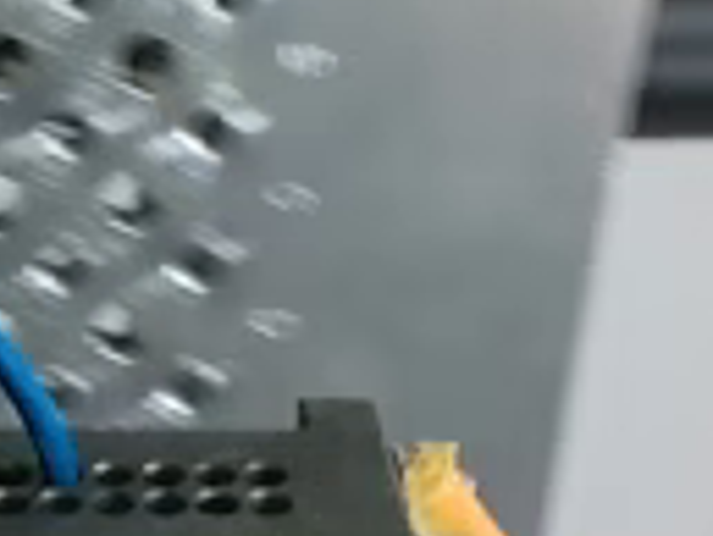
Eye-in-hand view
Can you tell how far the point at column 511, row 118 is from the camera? 24.6 centimetres
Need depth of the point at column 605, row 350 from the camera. 31.4 centimetres
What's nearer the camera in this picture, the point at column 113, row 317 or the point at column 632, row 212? The point at column 113, row 317
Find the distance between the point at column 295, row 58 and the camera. 23.2 centimetres
